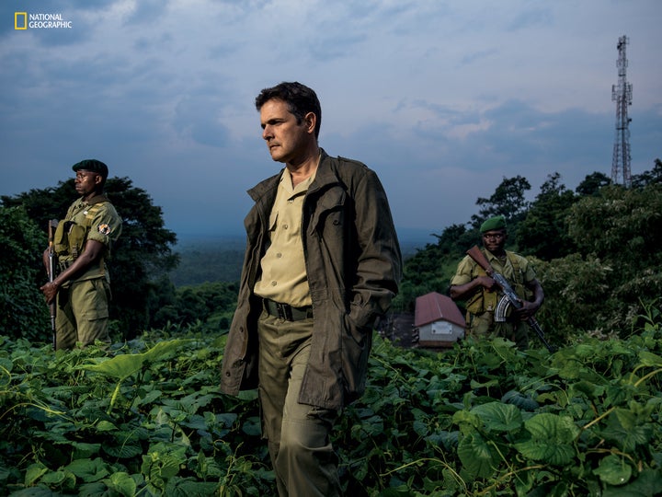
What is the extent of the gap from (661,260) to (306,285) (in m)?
18.8

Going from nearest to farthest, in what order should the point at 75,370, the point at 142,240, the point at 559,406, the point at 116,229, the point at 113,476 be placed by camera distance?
the point at 113,476 → the point at 559,406 → the point at 75,370 → the point at 116,229 → the point at 142,240

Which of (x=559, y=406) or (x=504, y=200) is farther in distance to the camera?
(x=504, y=200)

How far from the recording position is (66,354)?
4.31 m

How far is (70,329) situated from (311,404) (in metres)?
4.46

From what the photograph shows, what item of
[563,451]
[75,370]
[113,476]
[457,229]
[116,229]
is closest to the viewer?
[563,451]

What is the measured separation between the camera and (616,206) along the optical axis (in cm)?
1884

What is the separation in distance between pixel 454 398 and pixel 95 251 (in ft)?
12.6

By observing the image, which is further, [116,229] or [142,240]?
[142,240]

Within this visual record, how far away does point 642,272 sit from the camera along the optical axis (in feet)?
59.1

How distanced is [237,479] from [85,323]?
138 inches

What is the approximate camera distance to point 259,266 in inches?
121

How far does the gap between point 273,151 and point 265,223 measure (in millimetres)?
370

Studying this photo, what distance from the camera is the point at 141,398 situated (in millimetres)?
3375

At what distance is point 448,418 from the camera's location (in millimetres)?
3459

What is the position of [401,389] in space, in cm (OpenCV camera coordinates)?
(48, 96, 407)

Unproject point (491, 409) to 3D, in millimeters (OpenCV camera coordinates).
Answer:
(532, 532, 1982)

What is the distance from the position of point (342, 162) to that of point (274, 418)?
1.31m

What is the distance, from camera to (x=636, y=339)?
12.6 ft

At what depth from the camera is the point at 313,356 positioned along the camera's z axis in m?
2.59

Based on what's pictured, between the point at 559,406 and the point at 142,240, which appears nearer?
the point at 559,406

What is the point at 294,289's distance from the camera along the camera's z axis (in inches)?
111

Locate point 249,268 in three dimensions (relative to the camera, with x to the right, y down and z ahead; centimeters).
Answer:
(-42, 10, 307)
